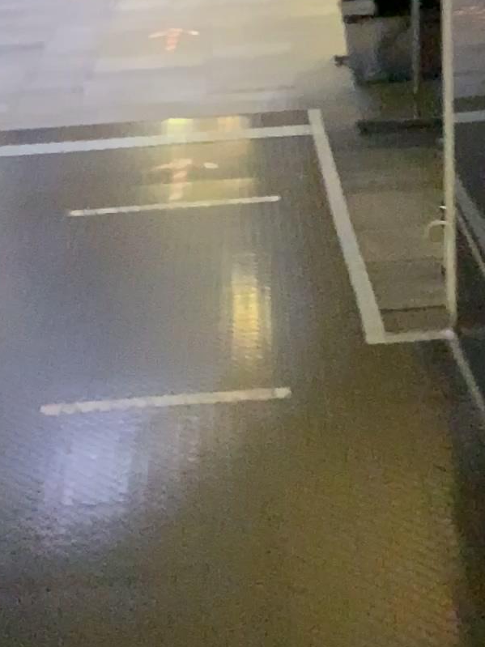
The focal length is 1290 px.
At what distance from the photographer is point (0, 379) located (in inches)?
129

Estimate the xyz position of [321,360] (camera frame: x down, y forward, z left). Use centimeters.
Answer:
(9, 326, -20)

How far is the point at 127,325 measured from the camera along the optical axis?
3.54 metres

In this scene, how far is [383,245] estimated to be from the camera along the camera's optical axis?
4084 mm

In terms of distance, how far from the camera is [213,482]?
275 cm

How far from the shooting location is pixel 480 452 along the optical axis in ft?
9.15

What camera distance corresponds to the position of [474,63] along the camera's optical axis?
8.01 feet

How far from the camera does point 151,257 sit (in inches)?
157

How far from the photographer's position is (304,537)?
99.8 inches

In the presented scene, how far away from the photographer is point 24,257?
13.3 ft
